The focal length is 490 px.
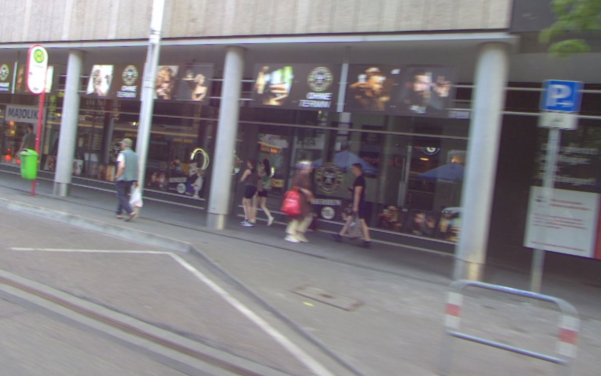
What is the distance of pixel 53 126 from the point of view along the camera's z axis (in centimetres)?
1751

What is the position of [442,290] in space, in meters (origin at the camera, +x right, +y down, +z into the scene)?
(2.15, 1.50, 7.73)

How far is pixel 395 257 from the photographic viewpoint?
10066 mm

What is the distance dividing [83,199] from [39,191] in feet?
4.82

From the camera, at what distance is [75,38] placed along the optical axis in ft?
39.3

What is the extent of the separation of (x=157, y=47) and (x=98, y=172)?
752cm

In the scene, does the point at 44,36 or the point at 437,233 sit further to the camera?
the point at 44,36

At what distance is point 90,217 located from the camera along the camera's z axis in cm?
949

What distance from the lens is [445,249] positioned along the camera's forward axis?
38.1 feet

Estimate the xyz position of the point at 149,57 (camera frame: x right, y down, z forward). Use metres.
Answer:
(-3.35, -2.78, 10.43)

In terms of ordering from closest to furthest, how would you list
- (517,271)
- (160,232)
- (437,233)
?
(160,232), (517,271), (437,233)

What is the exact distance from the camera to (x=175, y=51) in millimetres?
11301

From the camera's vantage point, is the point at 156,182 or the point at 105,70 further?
the point at 156,182

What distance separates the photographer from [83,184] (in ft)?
54.2

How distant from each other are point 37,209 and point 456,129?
39.7 ft

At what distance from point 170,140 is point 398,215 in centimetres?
1384

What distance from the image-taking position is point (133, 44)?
443 inches

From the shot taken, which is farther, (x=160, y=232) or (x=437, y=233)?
(x=437, y=233)

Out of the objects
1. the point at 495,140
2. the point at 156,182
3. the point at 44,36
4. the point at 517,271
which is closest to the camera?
the point at 495,140

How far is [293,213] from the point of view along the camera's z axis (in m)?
9.97

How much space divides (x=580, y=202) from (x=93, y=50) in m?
11.8

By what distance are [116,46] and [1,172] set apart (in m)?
10.6

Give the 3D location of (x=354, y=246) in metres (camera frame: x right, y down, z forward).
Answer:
(1.18, 1.23, 10.90)
